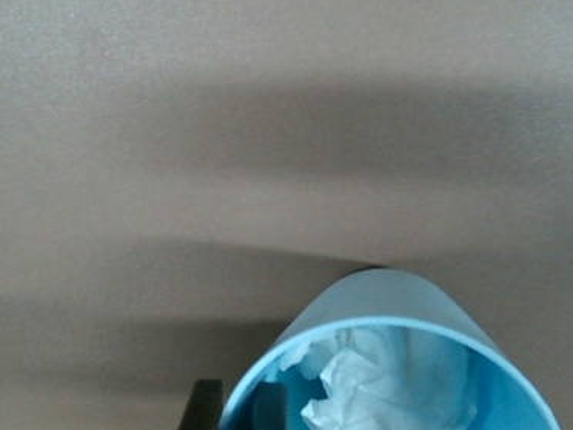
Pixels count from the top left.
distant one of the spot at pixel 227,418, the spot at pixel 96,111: The spot at pixel 96,111.
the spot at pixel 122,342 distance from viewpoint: 21 cm.
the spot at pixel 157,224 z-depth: 20 cm.
